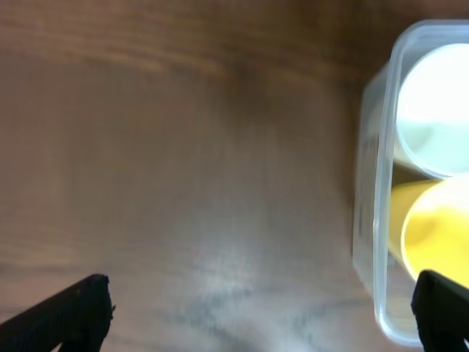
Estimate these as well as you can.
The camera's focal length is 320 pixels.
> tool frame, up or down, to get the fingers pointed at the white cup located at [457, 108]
Up.
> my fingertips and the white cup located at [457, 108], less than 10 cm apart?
No.
